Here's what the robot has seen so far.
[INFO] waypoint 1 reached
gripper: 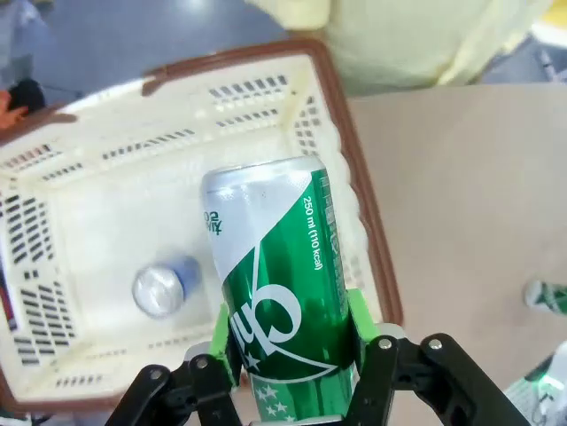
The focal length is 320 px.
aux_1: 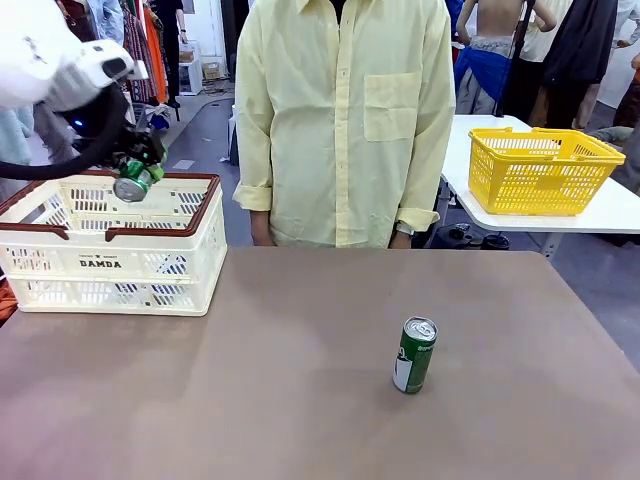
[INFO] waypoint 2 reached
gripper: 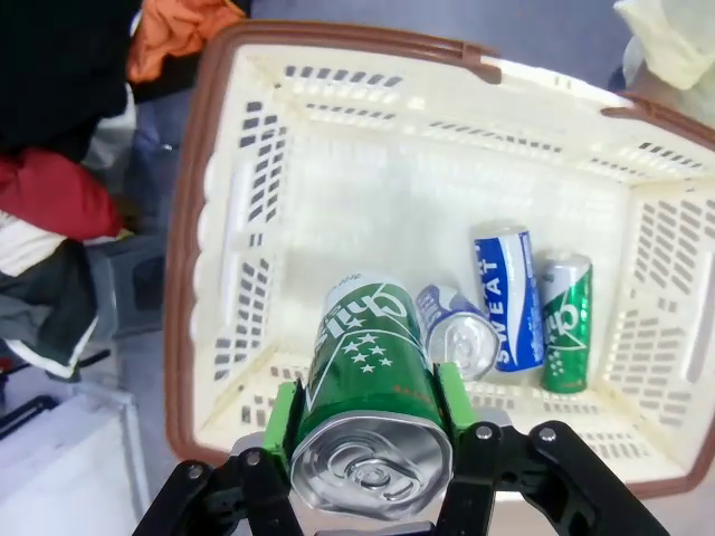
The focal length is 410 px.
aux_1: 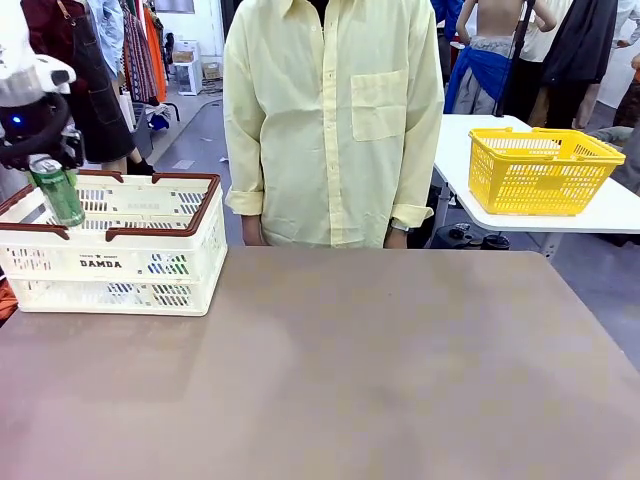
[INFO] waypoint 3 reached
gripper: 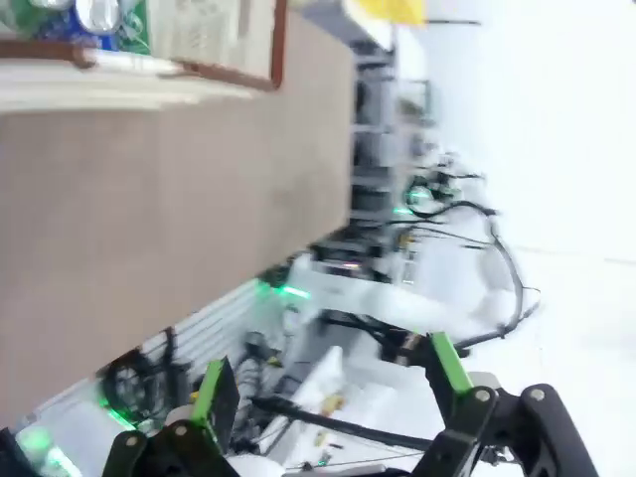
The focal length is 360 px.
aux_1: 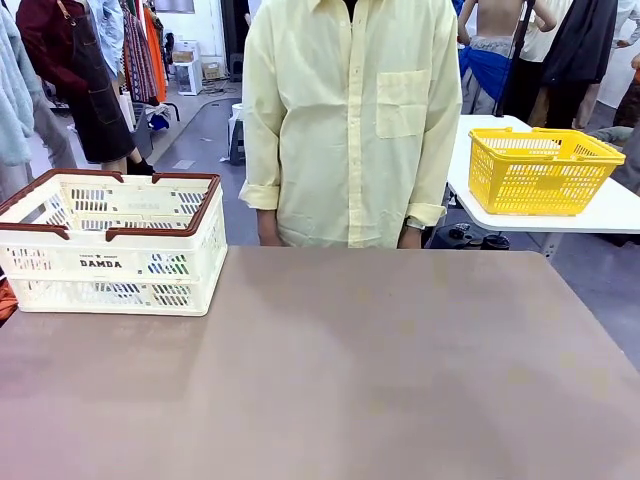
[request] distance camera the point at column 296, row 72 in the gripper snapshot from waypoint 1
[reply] Approx. 289 mm.
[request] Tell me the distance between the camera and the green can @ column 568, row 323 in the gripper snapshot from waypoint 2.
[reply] Approx. 370 mm.
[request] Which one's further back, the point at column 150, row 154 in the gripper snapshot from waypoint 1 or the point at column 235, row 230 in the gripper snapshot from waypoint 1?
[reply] The point at column 150, row 154 in the gripper snapshot from waypoint 1.
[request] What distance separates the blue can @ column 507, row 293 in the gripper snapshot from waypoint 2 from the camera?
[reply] Approx. 374 mm.
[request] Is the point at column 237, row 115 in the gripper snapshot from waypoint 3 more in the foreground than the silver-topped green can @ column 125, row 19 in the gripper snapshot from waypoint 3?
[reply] Nope.
